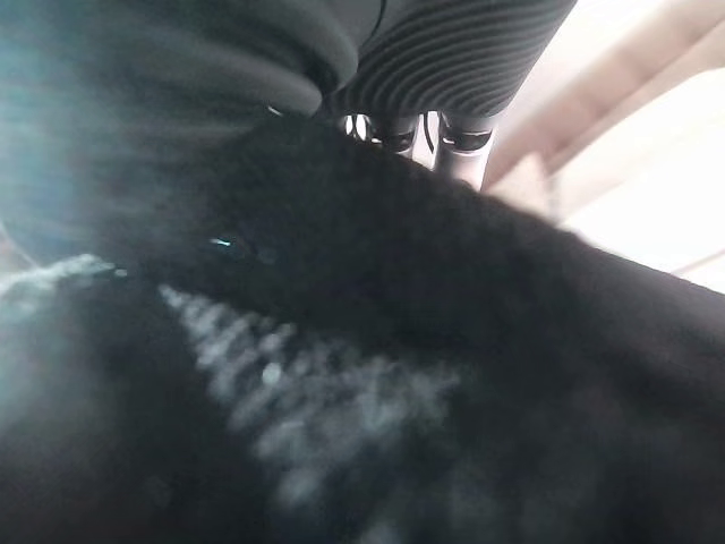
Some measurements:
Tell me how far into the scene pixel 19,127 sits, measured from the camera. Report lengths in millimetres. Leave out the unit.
74

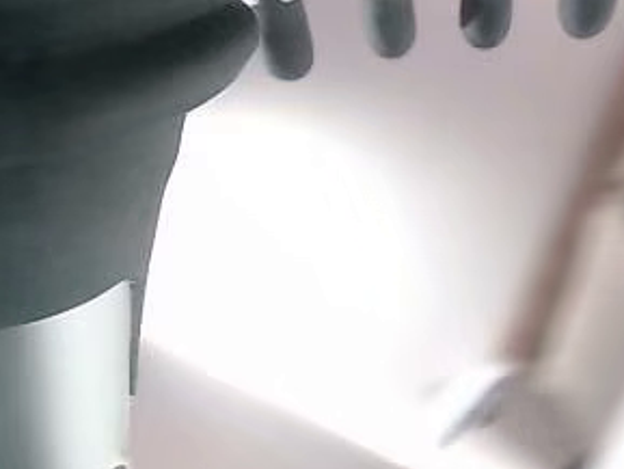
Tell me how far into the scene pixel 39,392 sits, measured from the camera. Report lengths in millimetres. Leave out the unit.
91

